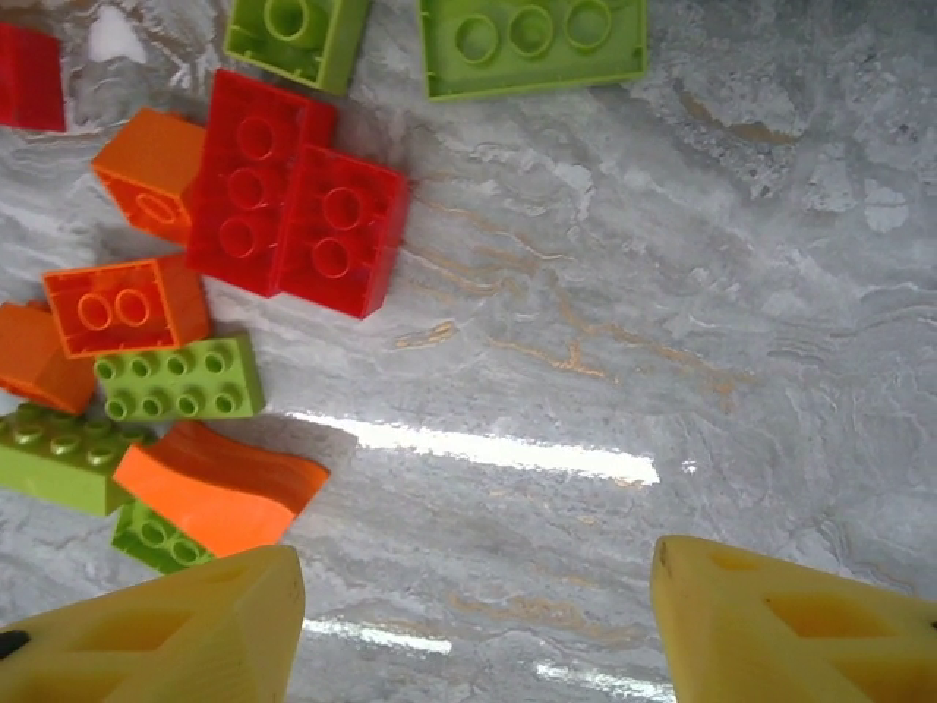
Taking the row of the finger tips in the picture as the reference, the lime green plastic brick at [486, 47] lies above it.
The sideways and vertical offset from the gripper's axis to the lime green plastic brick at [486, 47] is 4 millimetres right and 82 millimetres up.
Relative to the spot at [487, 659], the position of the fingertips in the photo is higher.
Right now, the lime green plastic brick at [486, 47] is 145 millimetres from the gripper tips.
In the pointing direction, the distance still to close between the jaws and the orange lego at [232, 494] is 93 millimetres.
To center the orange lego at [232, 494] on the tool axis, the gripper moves 86 millimetres left and 61 millimetres down.
